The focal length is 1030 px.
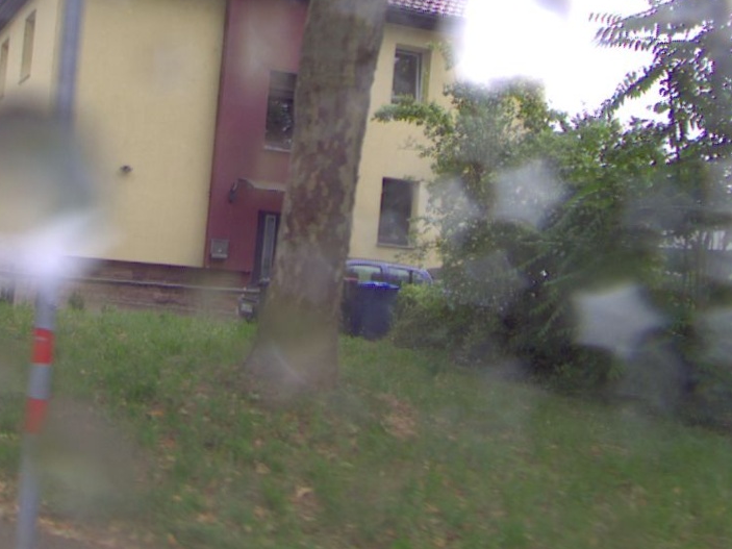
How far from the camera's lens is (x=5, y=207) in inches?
952

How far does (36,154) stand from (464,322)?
11.3 m

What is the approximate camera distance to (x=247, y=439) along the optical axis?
6455 mm

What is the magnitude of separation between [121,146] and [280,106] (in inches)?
223

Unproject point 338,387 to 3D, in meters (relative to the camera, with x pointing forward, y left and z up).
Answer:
(7.77, 0.22, -0.80)

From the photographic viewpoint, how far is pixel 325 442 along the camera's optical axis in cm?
666

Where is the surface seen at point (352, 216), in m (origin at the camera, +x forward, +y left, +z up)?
(7.69, 0.12, 0.41)

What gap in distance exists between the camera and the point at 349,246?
7.71 metres

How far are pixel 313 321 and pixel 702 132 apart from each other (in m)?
6.98

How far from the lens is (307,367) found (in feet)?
24.8

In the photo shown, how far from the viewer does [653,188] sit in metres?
11.3

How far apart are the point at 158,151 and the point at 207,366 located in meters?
13.5

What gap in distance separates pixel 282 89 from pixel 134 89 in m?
3.41

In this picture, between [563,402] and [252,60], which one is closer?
[563,402]

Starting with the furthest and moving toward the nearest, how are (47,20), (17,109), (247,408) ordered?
(17,109), (47,20), (247,408)

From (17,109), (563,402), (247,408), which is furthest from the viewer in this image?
(17,109)

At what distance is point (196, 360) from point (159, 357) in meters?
0.64

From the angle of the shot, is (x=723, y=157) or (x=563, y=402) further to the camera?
(x=723, y=157)

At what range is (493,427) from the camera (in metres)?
8.04

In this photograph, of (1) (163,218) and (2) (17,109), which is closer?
(1) (163,218)

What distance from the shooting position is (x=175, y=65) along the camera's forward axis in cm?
2139

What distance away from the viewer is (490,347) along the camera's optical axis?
14427 millimetres

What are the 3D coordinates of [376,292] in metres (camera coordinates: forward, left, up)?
(16.17, -0.11, -0.26)
